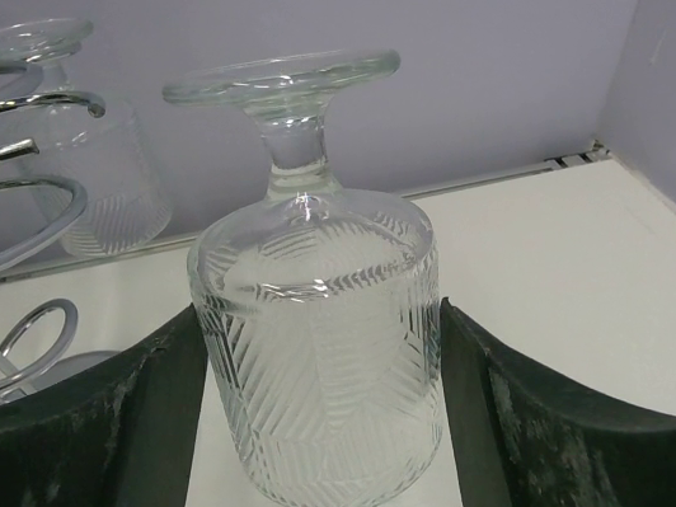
Input: Which one is less deep in the scene, the spot at pixel (478, 264) or the spot at pixel (450, 141)?
Output: the spot at pixel (478, 264)
Input: What distance is there between the spot at pixel (383, 14) and the spot at pixel (95, 464)?
Output: 43.2 centimetres
Input: How far does the camera sit from the spot at pixel (95, 464)?
Output: 8.1 centimetres
